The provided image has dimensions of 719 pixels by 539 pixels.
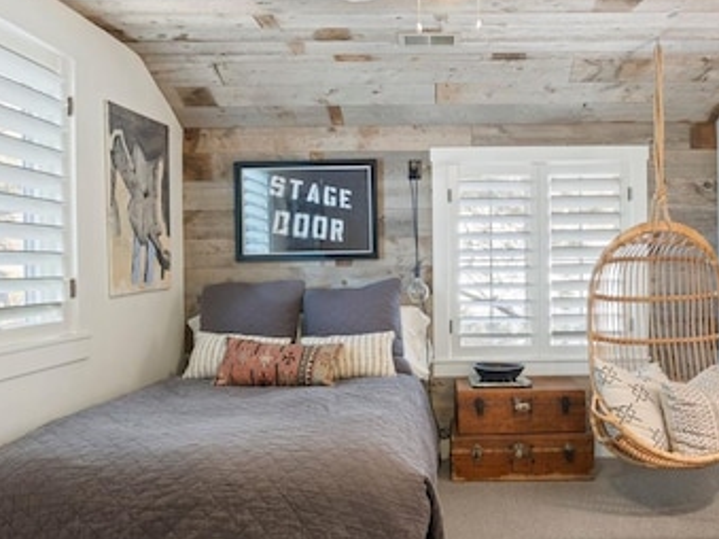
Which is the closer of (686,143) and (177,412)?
(177,412)

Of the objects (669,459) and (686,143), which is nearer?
(669,459)

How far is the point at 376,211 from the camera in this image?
414cm

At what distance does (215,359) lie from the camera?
11.9 feet

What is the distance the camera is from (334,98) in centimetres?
393

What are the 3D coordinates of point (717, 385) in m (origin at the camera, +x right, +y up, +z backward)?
(1.79, -0.58, -3.03)

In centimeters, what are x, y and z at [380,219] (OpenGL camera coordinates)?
(15, 32, -415)

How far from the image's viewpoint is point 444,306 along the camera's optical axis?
4.06 metres

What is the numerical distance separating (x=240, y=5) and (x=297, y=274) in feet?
5.63

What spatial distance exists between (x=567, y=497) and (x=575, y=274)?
52.7 inches

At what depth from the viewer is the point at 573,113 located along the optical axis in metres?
3.88

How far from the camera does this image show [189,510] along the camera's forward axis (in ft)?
6.65

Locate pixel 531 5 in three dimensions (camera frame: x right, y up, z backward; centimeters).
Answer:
(79, 120, -288)

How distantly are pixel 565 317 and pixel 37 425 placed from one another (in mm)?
2819

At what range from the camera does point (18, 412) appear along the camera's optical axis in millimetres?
2710

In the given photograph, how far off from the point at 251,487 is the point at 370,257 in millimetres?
2275

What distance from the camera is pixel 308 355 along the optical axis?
132 inches

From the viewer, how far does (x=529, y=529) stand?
293cm

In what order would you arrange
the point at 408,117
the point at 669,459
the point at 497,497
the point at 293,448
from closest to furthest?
the point at 293,448 → the point at 669,459 → the point at 497,497 → the point at 408,117

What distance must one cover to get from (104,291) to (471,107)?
89.1 inches

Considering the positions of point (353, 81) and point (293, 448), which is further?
point (353, 81)

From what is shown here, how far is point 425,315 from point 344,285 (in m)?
0.55

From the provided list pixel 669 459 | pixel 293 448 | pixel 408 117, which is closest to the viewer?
pixel 293 448
